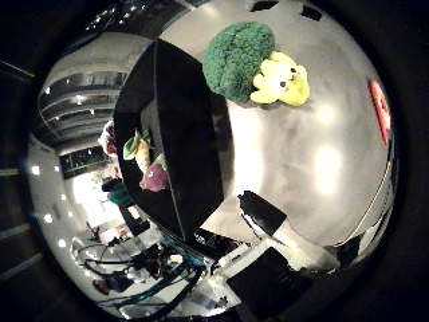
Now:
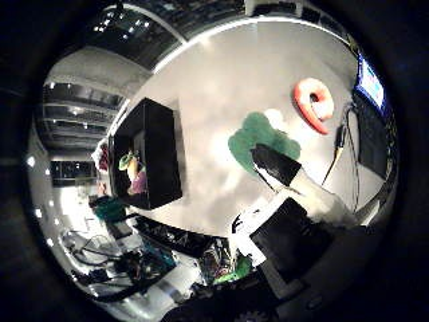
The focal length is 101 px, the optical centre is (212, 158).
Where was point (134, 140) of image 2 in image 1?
[142, 116]
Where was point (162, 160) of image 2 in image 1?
[198, 150]
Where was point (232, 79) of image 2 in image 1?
out of view
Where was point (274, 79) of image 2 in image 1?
out of view
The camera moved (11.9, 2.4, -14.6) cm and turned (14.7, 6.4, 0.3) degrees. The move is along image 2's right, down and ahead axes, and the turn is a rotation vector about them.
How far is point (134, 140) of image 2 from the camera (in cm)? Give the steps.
Match in image 1: (142, 116)
Lens distortion: too large to triangulate
Depth ≈ 54.3 cm
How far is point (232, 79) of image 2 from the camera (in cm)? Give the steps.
Match in image 1: out of view, so can't triangulate
Depth ≈ 28.5 cm
